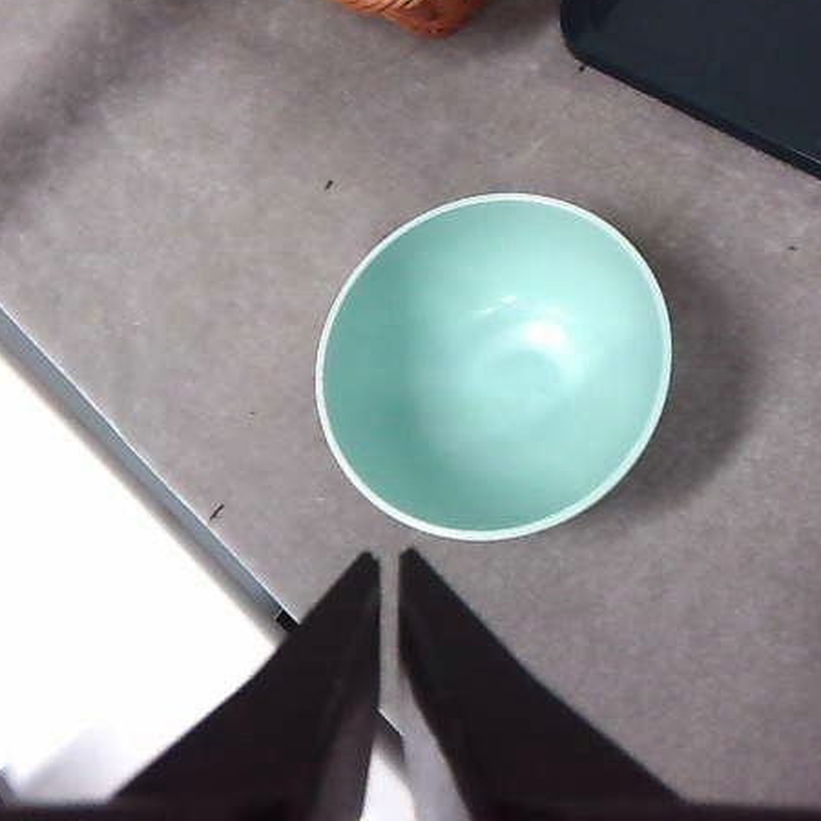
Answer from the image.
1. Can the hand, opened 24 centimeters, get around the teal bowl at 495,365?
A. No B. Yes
B
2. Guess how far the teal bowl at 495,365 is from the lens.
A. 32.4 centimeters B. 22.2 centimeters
A
